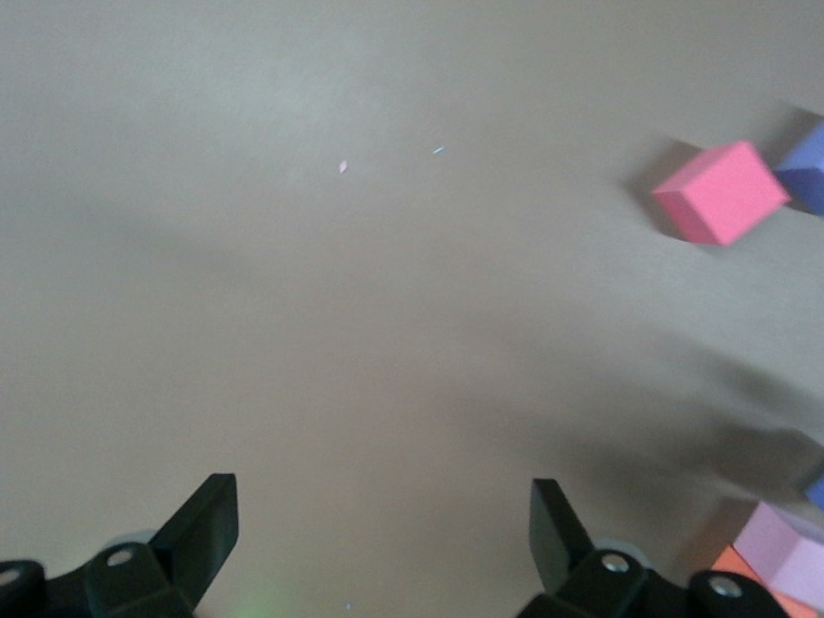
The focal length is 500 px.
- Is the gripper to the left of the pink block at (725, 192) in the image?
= yes
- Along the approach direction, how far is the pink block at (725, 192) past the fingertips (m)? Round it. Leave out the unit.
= 0.25
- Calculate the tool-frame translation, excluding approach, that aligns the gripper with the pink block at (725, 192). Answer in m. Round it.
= right: 0.26; up: 0.14
